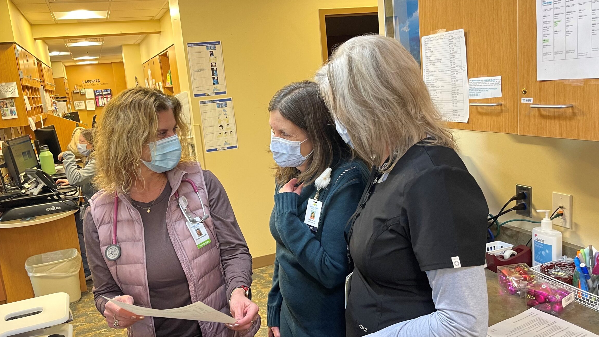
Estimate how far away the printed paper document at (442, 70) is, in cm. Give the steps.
Edges: (442, 32), (448, 121)
Physical size ≈ 32.4 cm
Apparent size = √((448 − 442)² + (121 − 32)²) = 89 px
Focal length ≈ 430 px
Distance from the camera = focal length × physical size ÷ apparent size = 430 × 32.4 ÷ 89 = 156.5 cm
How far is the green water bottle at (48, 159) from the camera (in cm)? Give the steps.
Edges: (43, 144), (50, 175)
Physical size ≈ 36.3 cm
Apparent size = √((50 − 43)² + (175 − 144)²) = 32 px
Distance from the camera = focal length × physical size ÷ apparent size = 430 × 36.3 ÷ 32 = 487.8 cm
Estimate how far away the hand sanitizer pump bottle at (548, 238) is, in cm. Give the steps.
Edges: (547, 209), (547, 262)
Physical size ≈ 19.1 cm
Apparent size = 262 − 209 = 53 px
Distance from the camera = focal length × physical size ÷ apparent size = 430 × 19.1 ÷ 53 = 155.0 cm
